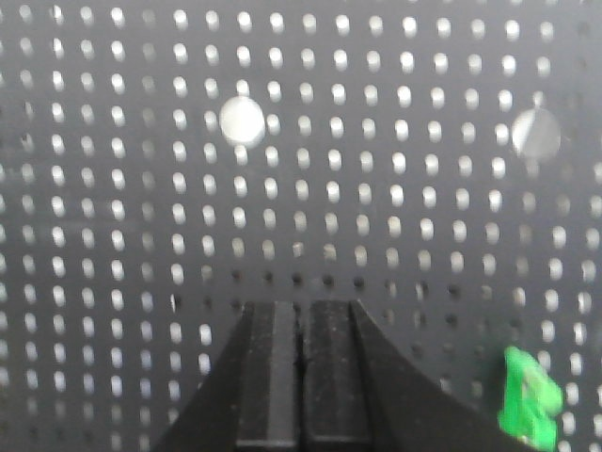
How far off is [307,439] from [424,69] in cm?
17.9

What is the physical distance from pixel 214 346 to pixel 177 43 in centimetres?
14.6

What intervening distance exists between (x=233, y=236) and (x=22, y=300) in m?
0.112

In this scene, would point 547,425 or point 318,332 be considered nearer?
point 318,332

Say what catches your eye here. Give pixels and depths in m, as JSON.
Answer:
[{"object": "bright green switch", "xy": [529, 406], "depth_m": 0.200}]

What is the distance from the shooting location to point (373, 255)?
221 mm

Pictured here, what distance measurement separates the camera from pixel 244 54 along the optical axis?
214 mm

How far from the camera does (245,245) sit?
224 mm

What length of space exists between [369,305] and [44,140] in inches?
6.85

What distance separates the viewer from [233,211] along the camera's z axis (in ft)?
0.730

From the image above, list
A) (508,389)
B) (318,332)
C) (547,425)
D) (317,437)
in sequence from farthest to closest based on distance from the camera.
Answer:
(508,389) > (547,425) > (318,332) > (317,437)

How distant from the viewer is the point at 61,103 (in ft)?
0.727

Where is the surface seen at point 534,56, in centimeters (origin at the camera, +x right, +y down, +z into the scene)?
(10.4, -6.8, 20.8)

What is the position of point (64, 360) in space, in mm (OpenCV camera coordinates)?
(-118, 75, 236)

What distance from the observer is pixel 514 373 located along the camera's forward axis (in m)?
0.211

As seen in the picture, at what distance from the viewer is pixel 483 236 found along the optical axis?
0.712 feet

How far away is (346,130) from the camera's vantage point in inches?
8.45

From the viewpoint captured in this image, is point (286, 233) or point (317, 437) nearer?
point (317, 437)
